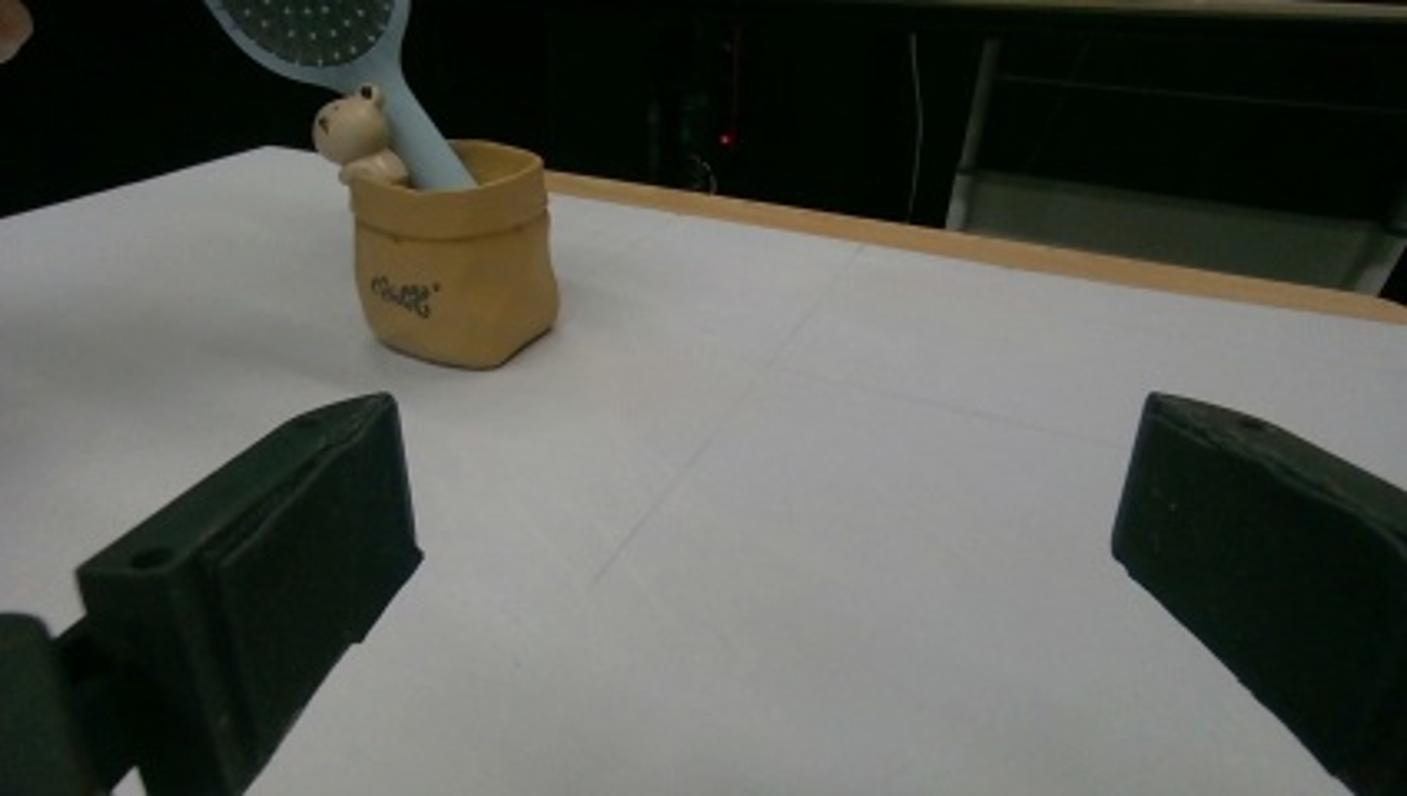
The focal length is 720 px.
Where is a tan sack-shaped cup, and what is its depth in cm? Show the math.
Location: (456, 283)
Edge pixels: (355, 269), (546, 245)
Size in pixels = sqrt((546 - 355)^2 + (269 - 245)^2) = 193 px
Actual size ≈ 7.8 cm
Depth = focal length * actual size / size in pixels = 720 * 7.8 / 193 = 29.1 cm
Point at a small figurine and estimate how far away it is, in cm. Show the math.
Location: (350, 127)
Edge pixels: (322, 155), (388, 132)
Size in pixels = sqrt((388 - 322)^2 + (155 - 132)^2) = 70 px
Actual size ≈ 2.5 cm
Depth = focal length * actual size / size in pixels = 720 * 2.5 / 70 = 25.7 cm
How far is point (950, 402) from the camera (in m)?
0.277
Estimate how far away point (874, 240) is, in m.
0.451
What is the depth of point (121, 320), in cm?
34.2
